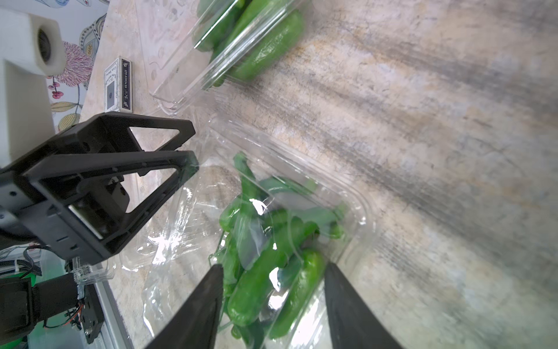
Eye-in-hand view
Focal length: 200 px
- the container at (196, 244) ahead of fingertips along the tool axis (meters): 0.107
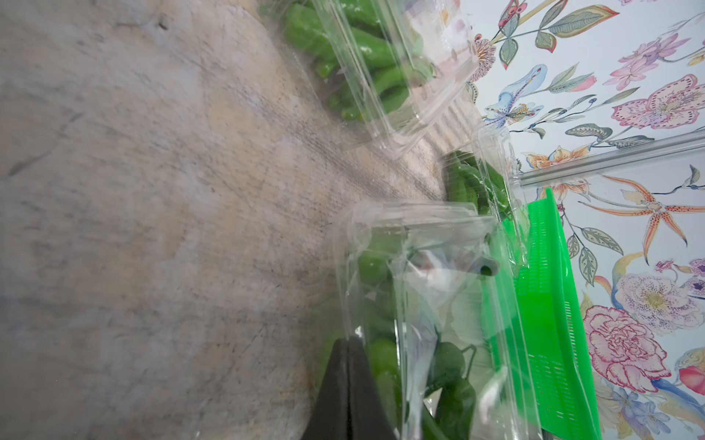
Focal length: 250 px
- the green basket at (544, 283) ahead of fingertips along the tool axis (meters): 0.171
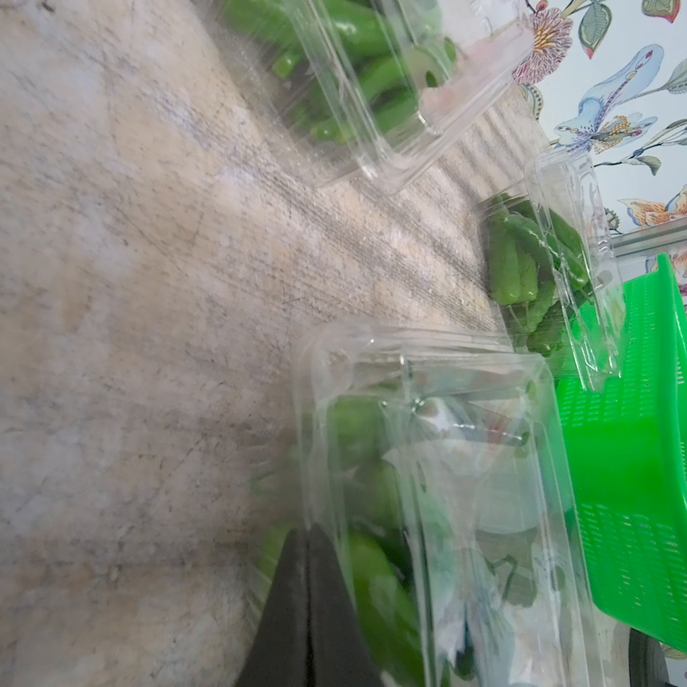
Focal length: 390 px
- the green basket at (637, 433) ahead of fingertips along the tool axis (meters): 0.160
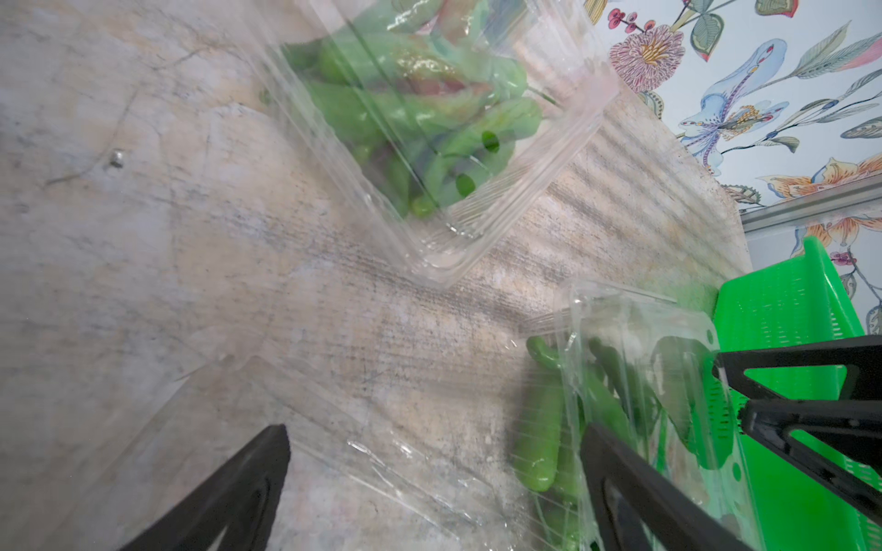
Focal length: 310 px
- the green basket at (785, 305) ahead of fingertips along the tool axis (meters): 0.197
